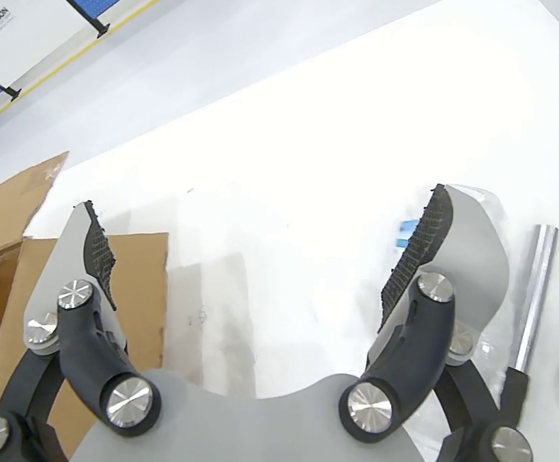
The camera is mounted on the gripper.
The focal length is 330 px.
Distance from point [125, 109] to point [432, 277] in cm? Answer: 223 cm.
Now determine: point [61, 109] or point [388, 15], which is farther from the camera? Answer: Point [61, 109].
Estimate how far from the lens point [125, 109] is. Use cm. Answer: 192 cm.
Between point [482, 276] and point [275, 22], which is further from where the shot was taken? Answer: Point [275, 22].
Which one is less deep in the scene, point [432, 277] or point [530, 377]? Answer: Point [432, 277].
